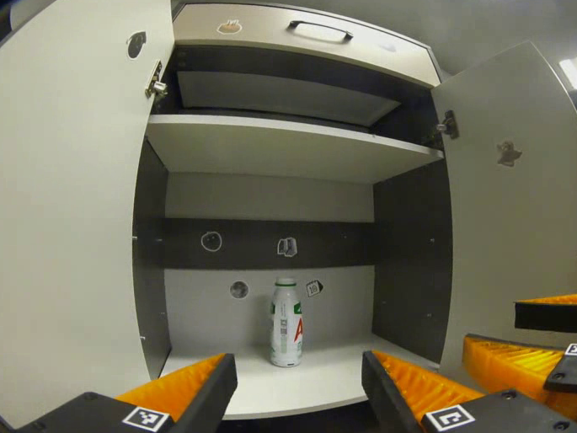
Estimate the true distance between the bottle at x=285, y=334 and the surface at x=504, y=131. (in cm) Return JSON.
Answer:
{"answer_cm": 52.1}
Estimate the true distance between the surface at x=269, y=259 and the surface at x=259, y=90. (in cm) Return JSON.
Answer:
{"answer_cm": 40.1}
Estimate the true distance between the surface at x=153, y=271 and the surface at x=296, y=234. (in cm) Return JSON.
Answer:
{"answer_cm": 31.4}
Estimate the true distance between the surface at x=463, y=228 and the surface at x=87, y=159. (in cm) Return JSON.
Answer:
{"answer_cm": 47.5}
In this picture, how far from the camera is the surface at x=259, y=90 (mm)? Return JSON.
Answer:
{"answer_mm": 486}
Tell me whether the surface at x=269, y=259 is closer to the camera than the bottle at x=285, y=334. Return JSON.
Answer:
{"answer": false}
